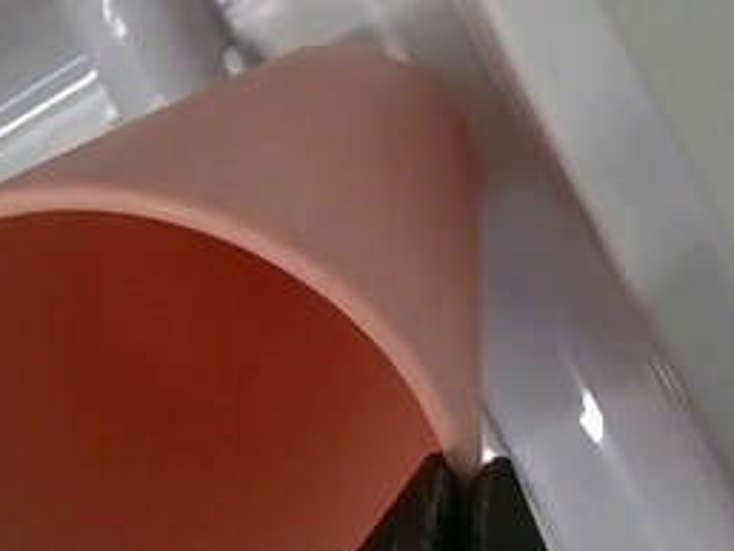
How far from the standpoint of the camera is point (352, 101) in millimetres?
211

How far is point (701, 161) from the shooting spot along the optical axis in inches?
9.95

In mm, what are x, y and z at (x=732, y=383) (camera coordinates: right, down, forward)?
(49, 15, 147)

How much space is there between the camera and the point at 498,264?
10.24 inches

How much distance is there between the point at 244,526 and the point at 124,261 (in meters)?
0.050

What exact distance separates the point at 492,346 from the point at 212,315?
0.074 metres

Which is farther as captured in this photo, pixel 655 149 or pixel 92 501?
pixel 92 501

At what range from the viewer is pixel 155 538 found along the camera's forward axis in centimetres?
18.9

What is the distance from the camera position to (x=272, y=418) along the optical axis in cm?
21.7

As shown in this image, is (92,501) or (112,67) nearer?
(92,501)

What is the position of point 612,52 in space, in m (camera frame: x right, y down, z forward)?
(0.033, -0.030, 0.150)

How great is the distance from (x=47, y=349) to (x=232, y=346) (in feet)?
0.144

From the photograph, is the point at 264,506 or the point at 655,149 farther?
the point at 264,506

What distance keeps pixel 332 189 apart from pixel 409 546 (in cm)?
6.1

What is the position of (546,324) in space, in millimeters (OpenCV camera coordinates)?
(42, 11, 257)

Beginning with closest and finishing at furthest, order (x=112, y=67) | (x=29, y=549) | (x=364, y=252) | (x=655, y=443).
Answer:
1. (x=364, y=252)
2. (x=29, y=549)
3. (x=655, y=443)
4. (x=112, y=67)

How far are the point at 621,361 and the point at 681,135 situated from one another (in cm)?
5.4

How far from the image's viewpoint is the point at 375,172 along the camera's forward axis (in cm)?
17.5

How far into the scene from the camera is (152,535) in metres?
0.189

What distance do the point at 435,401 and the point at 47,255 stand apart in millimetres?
75

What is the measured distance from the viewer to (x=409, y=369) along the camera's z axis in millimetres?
128

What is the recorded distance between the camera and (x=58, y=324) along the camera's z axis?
0.185 m

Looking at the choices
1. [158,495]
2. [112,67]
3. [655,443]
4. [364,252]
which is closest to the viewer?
[364,252]
